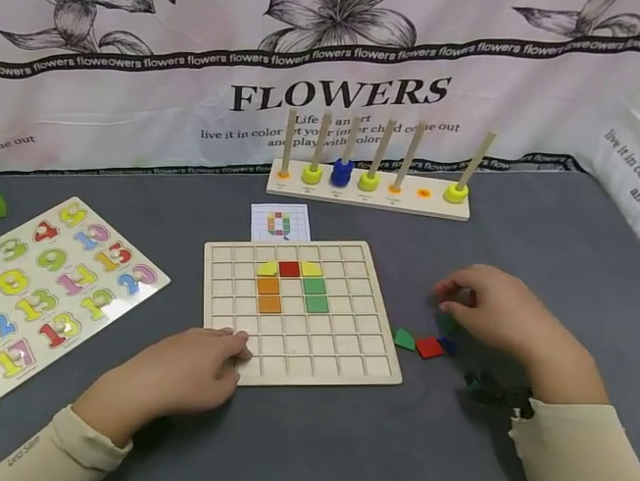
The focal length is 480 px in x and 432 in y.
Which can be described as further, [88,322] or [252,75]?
[252,75]

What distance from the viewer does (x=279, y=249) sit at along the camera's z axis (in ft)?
2.139

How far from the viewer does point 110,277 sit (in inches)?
22.69

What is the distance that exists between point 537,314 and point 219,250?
36.9 cm

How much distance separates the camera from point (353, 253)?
2.186ft

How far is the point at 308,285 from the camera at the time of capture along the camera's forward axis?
2.027 feet

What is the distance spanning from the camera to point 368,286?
633mm

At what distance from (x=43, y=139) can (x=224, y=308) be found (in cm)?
38.9

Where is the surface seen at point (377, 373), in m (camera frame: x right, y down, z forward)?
(0.064, 0.168, 0.558)

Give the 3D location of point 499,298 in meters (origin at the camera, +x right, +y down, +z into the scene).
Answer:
(0.181, 0.068, 0.538)

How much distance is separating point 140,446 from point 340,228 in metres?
0.408

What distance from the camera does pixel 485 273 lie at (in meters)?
0.569

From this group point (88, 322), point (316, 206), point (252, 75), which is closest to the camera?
point (88, 322)

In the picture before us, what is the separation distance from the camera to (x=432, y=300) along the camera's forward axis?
62.2 cm

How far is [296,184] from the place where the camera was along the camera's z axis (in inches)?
28.64

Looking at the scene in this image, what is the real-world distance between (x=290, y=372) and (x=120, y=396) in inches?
8.55

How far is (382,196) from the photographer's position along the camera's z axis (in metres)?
0.738

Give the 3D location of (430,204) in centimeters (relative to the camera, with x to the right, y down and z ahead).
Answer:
(15.5, -5.5, 74.1)

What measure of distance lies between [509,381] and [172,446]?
1.139ft

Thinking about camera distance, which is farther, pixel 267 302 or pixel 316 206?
pixel 316 206

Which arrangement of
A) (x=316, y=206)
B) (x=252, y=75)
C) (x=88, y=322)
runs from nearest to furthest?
1. (x=88, y=322)
2. (x=252, y=75)
3. (x=316, y=206)

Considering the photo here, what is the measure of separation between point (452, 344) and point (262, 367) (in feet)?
0.741
